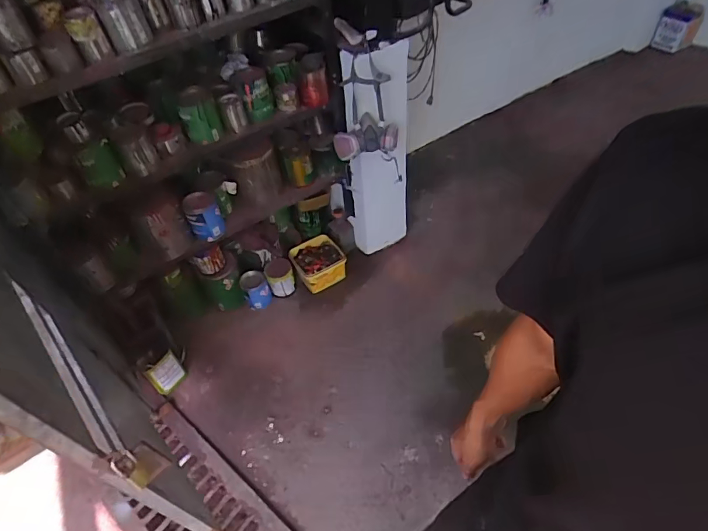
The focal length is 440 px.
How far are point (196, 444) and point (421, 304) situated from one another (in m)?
0.933

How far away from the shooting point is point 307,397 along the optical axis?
148.8 centimetres

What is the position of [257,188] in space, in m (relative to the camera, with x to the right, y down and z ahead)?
(-0.334, -0.265, 1.524)

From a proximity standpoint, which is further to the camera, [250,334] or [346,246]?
[346,246]

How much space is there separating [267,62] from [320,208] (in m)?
0.569

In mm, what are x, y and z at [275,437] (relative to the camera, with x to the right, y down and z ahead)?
(-250, 553, 1414)

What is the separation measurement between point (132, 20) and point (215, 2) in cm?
23.5

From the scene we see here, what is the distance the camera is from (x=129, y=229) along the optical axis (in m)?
1.351

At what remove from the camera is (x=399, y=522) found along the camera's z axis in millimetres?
1254

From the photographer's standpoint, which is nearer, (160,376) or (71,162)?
(71,162)

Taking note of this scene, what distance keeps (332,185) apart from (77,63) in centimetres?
86.9

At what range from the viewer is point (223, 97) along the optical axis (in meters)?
1.293

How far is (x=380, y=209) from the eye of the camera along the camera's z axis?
1.705 m

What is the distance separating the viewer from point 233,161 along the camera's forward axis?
1.417 meters

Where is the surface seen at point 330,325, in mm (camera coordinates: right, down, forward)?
(-89, 231, 1685)

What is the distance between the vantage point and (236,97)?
1.289 m

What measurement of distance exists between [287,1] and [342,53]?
0.206m

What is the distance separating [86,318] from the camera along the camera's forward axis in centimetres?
134.0

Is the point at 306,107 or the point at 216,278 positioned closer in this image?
the point at 306,107

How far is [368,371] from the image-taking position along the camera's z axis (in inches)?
61.08

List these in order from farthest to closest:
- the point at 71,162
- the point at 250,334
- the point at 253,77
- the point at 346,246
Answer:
1. the point at 346,246
2. the point at 250,334
3. the point at 253,77
4. the point at 71,162

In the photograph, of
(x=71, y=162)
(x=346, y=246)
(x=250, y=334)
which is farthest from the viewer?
(x=346, y=246)

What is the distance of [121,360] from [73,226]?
0.431 meters
